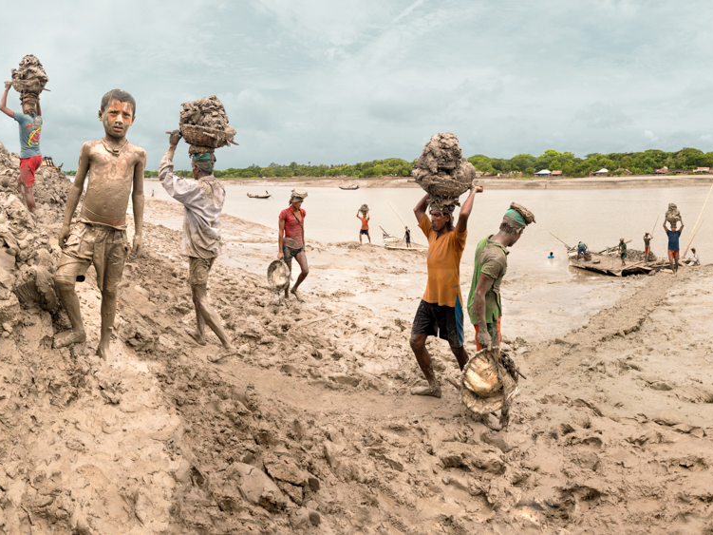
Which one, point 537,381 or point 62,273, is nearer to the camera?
point 62,273

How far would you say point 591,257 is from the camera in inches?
581

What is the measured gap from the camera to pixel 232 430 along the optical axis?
3277 mm

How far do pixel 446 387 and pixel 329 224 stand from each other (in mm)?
21266

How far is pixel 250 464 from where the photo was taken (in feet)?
10.1

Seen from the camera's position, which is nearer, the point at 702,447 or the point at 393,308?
the point at 702,447

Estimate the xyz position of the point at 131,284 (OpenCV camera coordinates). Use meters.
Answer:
(-2.68, 0.20, 6.00)

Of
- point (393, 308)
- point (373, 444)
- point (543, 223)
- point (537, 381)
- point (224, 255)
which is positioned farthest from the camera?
point (543, 223)

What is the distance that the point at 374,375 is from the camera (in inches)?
209

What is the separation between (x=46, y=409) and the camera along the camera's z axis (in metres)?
2.71

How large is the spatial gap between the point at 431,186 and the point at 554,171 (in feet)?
215

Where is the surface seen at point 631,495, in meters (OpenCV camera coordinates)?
(1.77, 1.48, 3.55)

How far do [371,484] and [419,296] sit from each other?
19.7ft

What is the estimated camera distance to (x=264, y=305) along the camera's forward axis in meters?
7.20

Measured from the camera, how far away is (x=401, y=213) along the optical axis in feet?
111

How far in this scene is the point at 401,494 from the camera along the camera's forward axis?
3.35m

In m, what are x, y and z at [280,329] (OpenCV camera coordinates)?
(-0.92, 0.74, 6.21)

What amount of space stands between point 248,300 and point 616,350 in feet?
15.3

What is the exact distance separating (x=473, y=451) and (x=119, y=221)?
297cm

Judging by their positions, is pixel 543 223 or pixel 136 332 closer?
pixel 136 332

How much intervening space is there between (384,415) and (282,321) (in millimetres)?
2522

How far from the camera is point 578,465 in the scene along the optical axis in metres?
3.89

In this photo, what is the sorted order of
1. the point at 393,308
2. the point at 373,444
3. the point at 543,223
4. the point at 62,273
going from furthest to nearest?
the point at 543,223 → the point at 393,308 → the point at 373,444 → the point at 62,273
